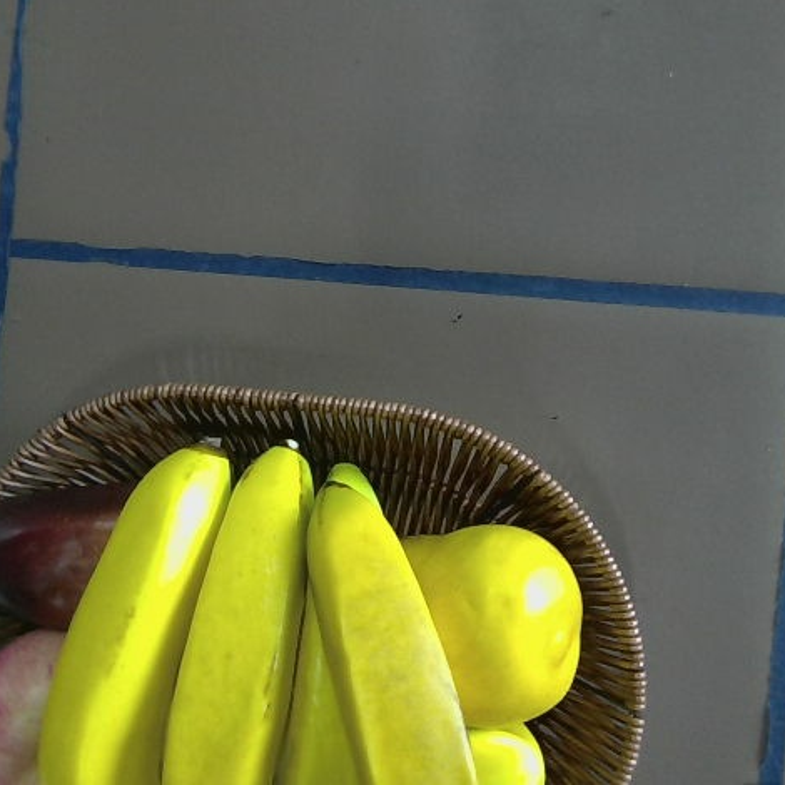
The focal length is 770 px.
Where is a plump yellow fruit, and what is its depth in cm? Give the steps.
Position in the image: (498, 585)
Edges: (477, 527), (543, 711)
Size in the image = √((543 − 477)² + (711 − 527)²) = 195 px
Actual size ≈ 7.3 cm
Distance from the camera = focal length × actual size ÷ size in the image = 770 × 7.3 ÷ 195 = 28.8 cm
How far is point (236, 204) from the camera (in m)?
0.383
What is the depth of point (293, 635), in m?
0.288
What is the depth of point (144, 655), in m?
0.280
